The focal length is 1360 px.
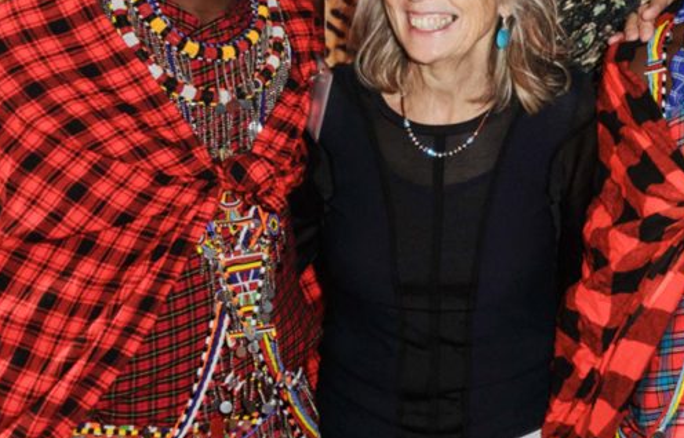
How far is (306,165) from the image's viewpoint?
6.58 feet

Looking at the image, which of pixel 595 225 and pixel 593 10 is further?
pixel 593 10

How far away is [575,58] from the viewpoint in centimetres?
258

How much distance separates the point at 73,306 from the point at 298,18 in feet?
1.88

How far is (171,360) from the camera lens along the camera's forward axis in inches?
71.6

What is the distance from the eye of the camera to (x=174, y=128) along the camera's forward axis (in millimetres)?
1775

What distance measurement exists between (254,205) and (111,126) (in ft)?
0.80

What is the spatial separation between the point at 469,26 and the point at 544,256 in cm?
34

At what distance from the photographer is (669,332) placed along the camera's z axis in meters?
1.82

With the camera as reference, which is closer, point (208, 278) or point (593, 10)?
point (208, 278)

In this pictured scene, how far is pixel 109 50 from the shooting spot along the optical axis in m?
1.77

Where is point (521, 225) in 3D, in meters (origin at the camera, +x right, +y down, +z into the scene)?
(0.25, 0.01, 1.93)

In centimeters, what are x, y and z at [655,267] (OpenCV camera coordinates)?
(40, 6, 179)

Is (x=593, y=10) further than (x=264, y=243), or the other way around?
(x=593, y=10)

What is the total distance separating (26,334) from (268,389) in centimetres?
36

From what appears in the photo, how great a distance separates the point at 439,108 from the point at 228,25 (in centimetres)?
33

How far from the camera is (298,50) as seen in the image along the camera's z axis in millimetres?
2003

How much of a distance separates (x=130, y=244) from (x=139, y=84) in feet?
0.69

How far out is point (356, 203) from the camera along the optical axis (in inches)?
76.9

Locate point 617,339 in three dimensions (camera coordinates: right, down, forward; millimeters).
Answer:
(357, 156, 1818)

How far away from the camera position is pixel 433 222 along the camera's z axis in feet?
6.27
